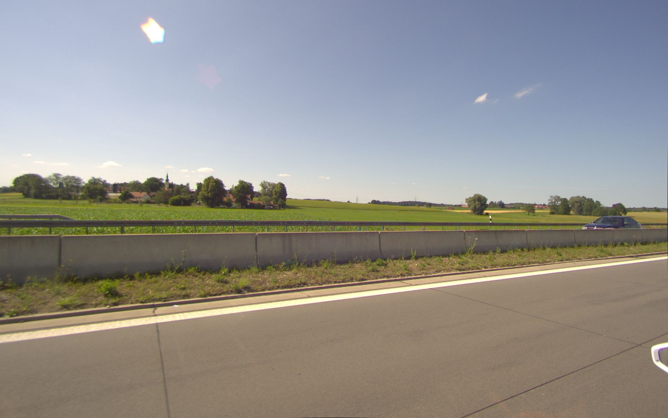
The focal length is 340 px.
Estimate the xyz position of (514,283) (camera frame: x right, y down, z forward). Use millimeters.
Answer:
(3867, 1500, 7470)

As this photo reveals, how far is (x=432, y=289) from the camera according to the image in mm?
6675

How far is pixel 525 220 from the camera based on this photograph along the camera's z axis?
108 feet

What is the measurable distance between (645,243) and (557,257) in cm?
917

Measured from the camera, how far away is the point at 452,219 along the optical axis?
27.7 m

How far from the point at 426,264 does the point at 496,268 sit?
2101mm

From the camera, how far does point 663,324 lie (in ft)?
15.7

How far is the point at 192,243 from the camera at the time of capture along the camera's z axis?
7.12 m

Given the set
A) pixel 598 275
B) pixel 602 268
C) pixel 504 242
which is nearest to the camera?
pixel 598 275

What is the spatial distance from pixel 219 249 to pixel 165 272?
1.17 meters

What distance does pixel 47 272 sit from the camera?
585 cm

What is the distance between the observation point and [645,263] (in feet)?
36.2

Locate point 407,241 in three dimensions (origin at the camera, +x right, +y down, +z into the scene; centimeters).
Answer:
(210, 87, 1014)

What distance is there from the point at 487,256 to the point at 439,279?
12.1 ft

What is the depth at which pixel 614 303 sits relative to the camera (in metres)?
5.92

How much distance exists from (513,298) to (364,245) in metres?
4.05

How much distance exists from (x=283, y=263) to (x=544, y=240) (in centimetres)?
1113

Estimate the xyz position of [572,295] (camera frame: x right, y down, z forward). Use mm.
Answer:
(4456, 1524, 6479)

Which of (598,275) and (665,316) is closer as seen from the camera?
(665,316)

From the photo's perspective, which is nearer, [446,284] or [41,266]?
[41,266]

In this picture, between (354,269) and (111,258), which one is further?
(354,269)

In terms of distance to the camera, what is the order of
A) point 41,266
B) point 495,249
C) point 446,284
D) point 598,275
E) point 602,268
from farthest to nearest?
1. point 495,249
2. point 602,268
3. point 598,275
4. point 446,284
5. point 41,266

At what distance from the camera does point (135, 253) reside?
6602 millimetres
